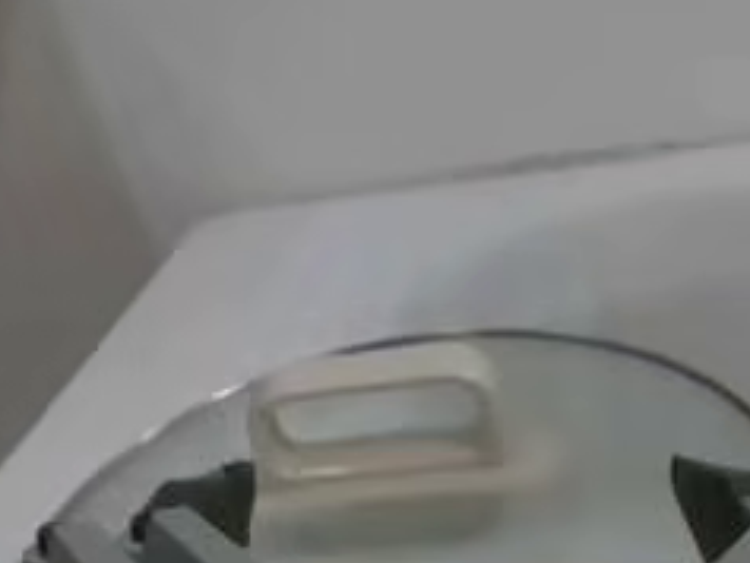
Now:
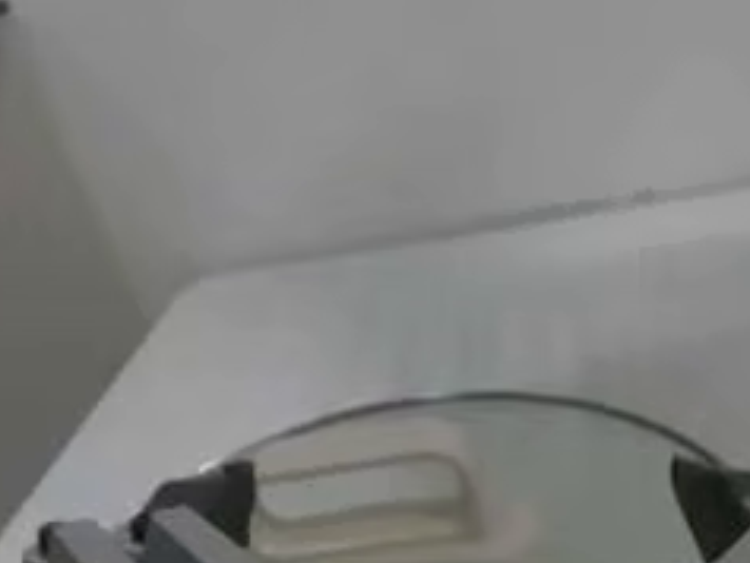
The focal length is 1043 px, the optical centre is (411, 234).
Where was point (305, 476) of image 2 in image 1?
[323, 395]
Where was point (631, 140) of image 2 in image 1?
[654, 88]
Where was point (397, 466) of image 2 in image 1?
[415, 390]
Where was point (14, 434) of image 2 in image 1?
[21, 367]
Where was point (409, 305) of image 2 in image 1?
[424, 245]
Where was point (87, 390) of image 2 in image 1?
[95, 325]
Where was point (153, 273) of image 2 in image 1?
[165, 208]
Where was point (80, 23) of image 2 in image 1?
out of view
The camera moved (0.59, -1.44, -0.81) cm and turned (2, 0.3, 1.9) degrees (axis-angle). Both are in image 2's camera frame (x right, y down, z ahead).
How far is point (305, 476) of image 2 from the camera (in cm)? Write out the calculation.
In image 1: (323, 395)
Lens distortion: small
Corrected for the turn = (323, 395) rotated by (-2, -0.3, -1.9) degrees = (323, 436)
Parallax in y = 436 - 476 = -40 px
Pixels from centre = 436 - 234 = 202 px
Depth = (focal length × move down - pixels from centre × move ahead) / parallax = (1043 × (-1.44) - 202 × (-0.81)) / (-40) = (-1501.92 - (-163.62)) / (-40) = -1338.3 / (-40) = 33.5 cm
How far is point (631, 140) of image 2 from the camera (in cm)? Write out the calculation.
In image 1: (654, 88)
Lens distortion: small
Corrected for the turn = (654, 88) rotated by (-2, -0.3, -1.9) degrees = (643, 117)
Parallax in y = 117 - 140 = -23 px
Pixels from centre = 117 - 234 = -117 px
Depth = (focal length × move down - pixels from centre × move ahead) / parallax = (1043 × (-1.44) - (-117) × (-0.81)) / (-23) = (-1501.92 - 94.77) / (-23) = -1596.69 / (-23) = 69.4 cm
